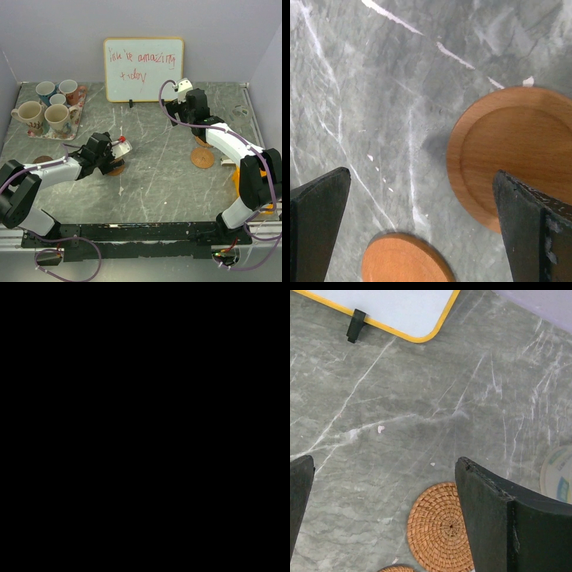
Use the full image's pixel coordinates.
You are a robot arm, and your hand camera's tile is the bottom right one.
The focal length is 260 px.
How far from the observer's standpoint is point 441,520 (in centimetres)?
30.2

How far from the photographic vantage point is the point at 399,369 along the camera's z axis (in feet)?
1.03

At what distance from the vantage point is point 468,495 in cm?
12.4

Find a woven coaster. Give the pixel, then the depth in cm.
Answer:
(437,525), 29.9 cm

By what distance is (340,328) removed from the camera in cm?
29.4

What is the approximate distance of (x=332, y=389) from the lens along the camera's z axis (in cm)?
28.0

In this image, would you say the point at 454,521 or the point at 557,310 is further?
the point at 557,310

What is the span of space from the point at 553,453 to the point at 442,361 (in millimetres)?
199

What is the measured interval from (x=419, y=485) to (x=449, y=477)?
40 millimetres

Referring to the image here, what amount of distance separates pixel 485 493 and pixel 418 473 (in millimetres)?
208

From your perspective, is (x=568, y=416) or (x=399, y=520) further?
(x=568, y=416)

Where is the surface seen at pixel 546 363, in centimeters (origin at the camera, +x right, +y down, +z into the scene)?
(17.0, -10.1, 40.5)

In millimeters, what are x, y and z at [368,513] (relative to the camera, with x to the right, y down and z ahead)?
(-69, 91, 276)

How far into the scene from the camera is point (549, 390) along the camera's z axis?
39.9 centimetres

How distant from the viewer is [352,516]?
0.883 ft

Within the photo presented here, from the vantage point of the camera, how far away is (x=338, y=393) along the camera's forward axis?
28.2cm

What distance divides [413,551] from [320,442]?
16.0cm

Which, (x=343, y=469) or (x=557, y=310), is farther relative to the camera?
(x=557, y=310)
